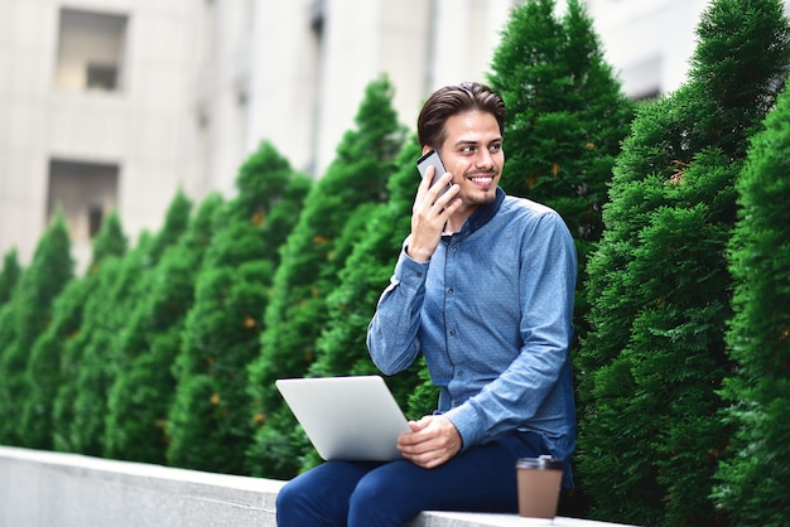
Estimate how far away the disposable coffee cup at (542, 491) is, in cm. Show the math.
Opposite edges: (541, 455), (541, 519)
True size ~ 20.7 cm
Apparent size = 519 - 455 = 64 px
Focal length ~ 1350 px
Distance from the camera = focal length * true size / apparent size = 1350 * 20.7 / 64 = 436.6 cm
